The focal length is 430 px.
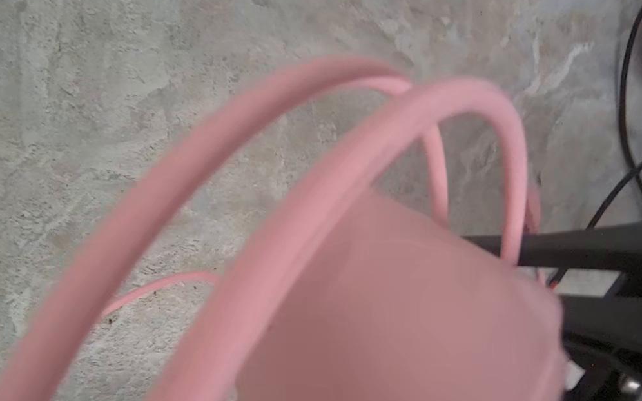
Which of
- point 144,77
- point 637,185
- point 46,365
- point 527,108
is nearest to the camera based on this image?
point 46,365

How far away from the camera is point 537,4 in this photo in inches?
15.33

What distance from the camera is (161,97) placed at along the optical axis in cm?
24.6

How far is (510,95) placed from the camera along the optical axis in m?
0.36

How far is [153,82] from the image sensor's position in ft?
0.81

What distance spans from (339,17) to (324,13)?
1.1 centimetres

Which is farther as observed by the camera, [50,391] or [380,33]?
[380,33]

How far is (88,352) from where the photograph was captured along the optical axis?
0.20 meters

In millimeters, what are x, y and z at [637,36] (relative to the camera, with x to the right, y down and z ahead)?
(275, -128, 435)

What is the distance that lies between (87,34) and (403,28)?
0.20 m

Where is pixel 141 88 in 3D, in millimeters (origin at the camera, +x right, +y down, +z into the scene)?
(-99, -55, 242)

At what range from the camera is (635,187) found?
15.56 inches

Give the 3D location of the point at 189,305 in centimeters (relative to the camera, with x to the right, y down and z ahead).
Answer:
(-7.2, 5.4, 22.4)

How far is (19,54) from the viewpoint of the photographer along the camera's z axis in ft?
0.73

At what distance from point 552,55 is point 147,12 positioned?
1.013ft

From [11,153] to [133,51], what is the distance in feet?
0.27

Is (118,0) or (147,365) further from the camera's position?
(118,0)

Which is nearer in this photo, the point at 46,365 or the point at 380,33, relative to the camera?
the point at 46,365

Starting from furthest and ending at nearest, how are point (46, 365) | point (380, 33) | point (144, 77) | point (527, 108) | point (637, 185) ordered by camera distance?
point (637, 185), point (527, 108), point (380, 33), point (144, 77), point (46, 365)

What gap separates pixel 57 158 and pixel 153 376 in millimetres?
115

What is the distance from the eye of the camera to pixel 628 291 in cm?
16.3

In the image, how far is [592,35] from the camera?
0.41 meters

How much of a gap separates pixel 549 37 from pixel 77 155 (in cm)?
36.1
